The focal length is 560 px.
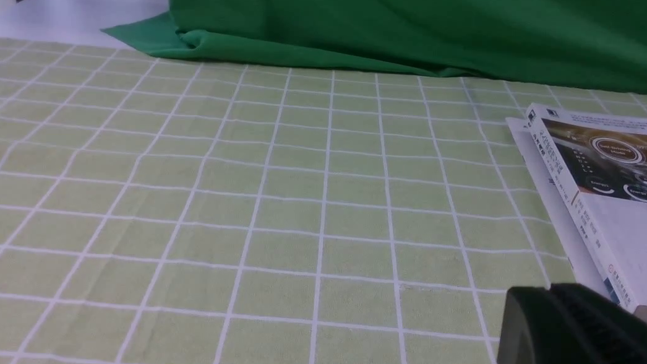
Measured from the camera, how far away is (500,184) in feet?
1.541

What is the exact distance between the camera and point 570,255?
0.392 m

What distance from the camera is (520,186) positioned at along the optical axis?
46.9 centimetres

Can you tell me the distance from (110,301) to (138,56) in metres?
0.412

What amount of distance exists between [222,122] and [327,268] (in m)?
0.228

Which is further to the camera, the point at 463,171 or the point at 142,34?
the point at 142,34

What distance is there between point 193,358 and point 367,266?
0.128 m

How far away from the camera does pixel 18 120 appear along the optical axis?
529 mm

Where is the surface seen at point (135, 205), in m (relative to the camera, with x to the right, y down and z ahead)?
(-0.141, 0.017, 0.423)

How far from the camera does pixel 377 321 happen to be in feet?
1.094

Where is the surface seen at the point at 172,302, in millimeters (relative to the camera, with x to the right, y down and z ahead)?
(-92, 73, 341)

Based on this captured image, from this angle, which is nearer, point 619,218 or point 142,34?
point 619,218

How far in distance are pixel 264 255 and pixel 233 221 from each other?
4.5 centimetres

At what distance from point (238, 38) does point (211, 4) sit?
0.159 ft

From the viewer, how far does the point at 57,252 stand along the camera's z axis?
14.78 inches

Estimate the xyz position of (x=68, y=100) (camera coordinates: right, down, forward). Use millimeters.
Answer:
(-255, -81, 568)

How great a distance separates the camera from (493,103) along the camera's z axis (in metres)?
0.610

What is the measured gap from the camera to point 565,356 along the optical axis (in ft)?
0.301

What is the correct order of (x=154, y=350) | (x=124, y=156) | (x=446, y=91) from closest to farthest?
(x=154, y=350) < (x=124, y=156) < (x=446, y=91)

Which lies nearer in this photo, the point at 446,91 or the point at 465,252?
the point at 465,252

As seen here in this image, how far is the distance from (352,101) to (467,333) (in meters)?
0.325

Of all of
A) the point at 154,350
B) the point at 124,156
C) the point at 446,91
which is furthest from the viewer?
the point at 446,91

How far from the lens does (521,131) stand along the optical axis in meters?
0.549
